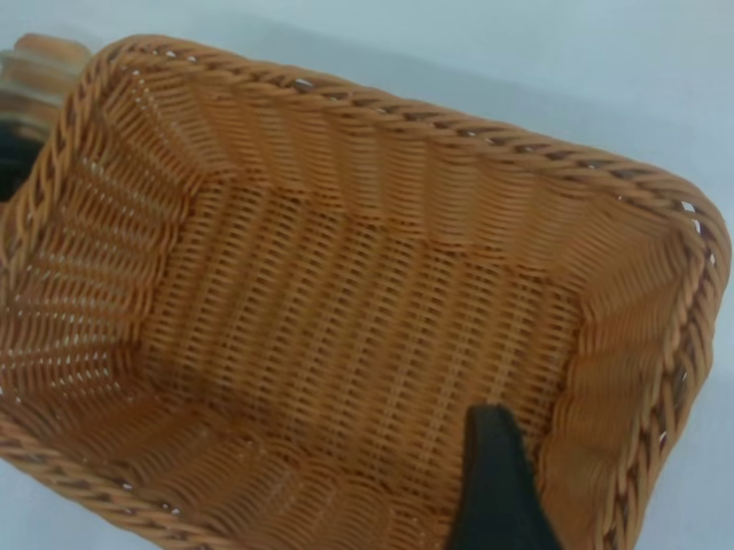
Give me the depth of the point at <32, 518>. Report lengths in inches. 15.2 inches.
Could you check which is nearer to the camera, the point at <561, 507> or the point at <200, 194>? The point at <561, 507>.
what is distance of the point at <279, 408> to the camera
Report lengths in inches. 14.2 inches.
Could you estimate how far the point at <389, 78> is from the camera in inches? 15.5 inches.
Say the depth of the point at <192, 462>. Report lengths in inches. 12.7 inches.
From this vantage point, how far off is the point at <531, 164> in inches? 11.2 inches.
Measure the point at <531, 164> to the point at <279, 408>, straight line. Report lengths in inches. 6.9 inches.
